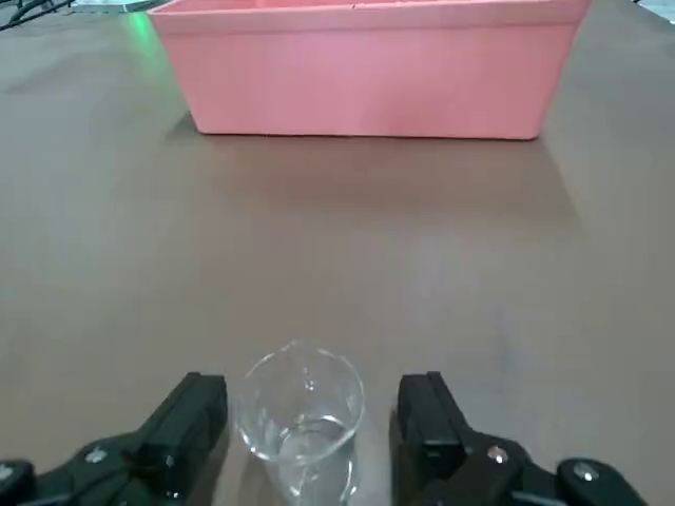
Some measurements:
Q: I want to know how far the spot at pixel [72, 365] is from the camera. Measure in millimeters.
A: Maybe 192 mm.
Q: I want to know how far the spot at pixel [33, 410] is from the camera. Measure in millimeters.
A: Maybe 176 mm.
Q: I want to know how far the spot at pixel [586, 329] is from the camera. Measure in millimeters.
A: Maybe 189 mm.
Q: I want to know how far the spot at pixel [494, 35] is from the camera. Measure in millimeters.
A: Maybe 277 mm.
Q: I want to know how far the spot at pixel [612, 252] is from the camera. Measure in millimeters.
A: Maybe 227 mm.
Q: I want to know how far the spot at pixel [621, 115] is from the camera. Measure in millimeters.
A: Maybe 358 mm.
